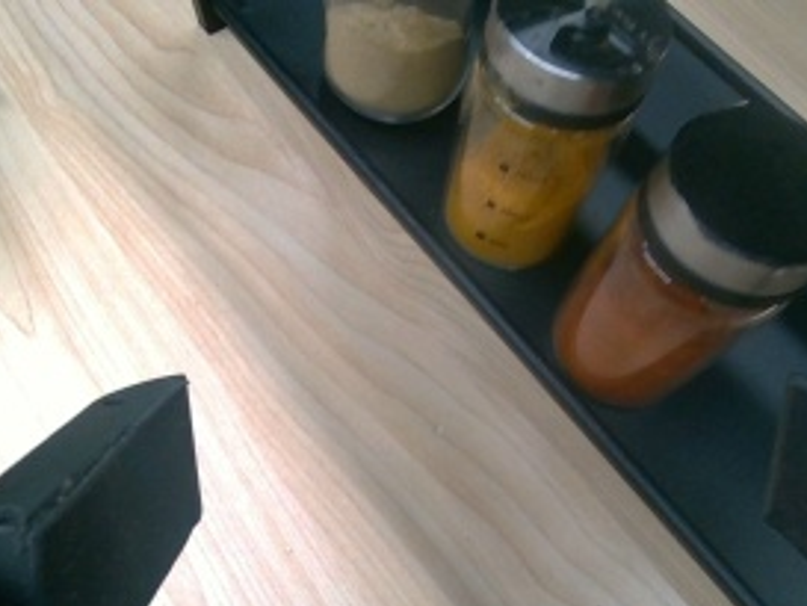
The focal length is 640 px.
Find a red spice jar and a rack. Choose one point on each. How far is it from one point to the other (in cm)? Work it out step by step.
Red spice jar: at (684, 282), depth ≈ 19.4 cm
Rack: at (743, 489), depth ≈ 27.4 cm
Gap in the image plane ≈ 9.9 cm
Depth gap = 27.4 - 19.4 = 8.0 cm
Distance = sqrt(gap in the image plane^2 + depth gap^2) = sqrt(9.9^2 + 8.0^2) = 12.7 cm
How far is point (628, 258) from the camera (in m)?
0.21
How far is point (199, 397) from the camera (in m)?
0.28
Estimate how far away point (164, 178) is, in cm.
31.7
